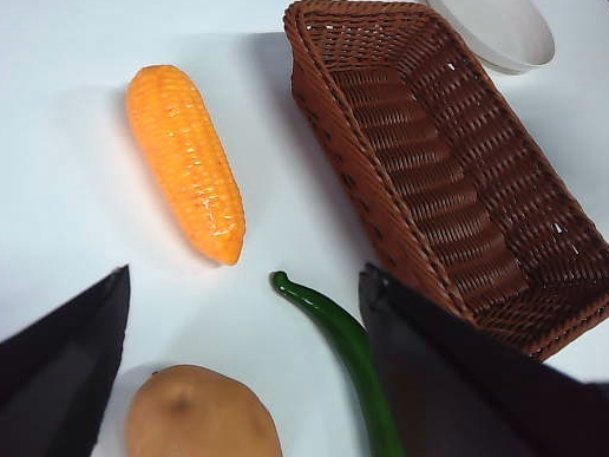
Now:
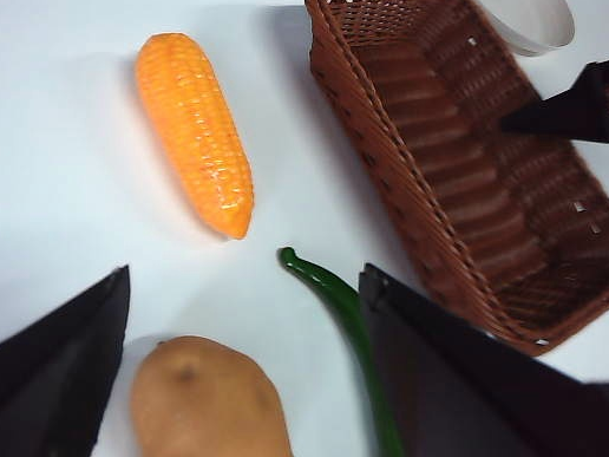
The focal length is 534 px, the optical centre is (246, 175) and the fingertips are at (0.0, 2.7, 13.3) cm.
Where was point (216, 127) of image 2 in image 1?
[207, 156]
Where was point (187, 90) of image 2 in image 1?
[177, 120]
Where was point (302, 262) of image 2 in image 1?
[294, 286]
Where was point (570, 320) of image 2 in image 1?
[549, 340]
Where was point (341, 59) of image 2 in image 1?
[320, 83]
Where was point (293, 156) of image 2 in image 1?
[277, 179]
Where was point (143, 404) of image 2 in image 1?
[139, 435]
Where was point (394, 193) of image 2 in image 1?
[373, 213]
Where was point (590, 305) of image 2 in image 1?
[570, 325]
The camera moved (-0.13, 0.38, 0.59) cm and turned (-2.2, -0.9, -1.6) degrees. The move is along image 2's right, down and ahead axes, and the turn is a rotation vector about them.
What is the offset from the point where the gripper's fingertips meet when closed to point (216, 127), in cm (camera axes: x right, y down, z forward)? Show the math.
Match in image 1: (207, 156)
Lens distortion: small
Corrected for the turn = (207, 156) rotated by (2.2, 0.9, 1.6) degrees = (216, 134)
Disparity in y = 134 - 127 = 7 px, too small to triangulate
Depth by eye ≈ 30.9 cm
Right of the camera = (x - centre x) * depth / focal length = (216 - 246) * 30.9 / 534 = -1.7 cm
Down from the camera = (y - centre y) * depth / focal length = (127 - 175) * 30.9 / 534 = -2.8 cm
From the fingertips = (right, down, depth) - fingertips = (-1.7, -2.8, 30.9) - (0.0, 2.7, 13.3) = (-1.7, -5.5, 17.6) cm
Between the fingers? no
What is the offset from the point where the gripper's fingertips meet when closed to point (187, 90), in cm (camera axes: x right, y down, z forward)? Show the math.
Match in image 1: (177, 120)
Lens distortion: small
Corrected for the turn = (177, 120) rotated by (2.2, 0.9, 1.6) degrees = (187, 98)
Disparity in y = 98 - 90 = 8 px, too small to triangulate
Depth by eye ≈ 31.3 cm
Right of the camera = (x - centre x) * depth / focal length = (187 - 246) * 31.3 / 534 = -3.5 cm
Down from the camera = (y - centre y) * depth / focal length = (90 - 175) * 31.3 / 534 = -5.0 cm
From the fingertips = (right, down, depth) - fingertips = (-3.5, -5.0, 31.3) - (0.0, 2.7, 13.3) = (-3.5, -7.7, 18.0) cm
Between the fingers? no
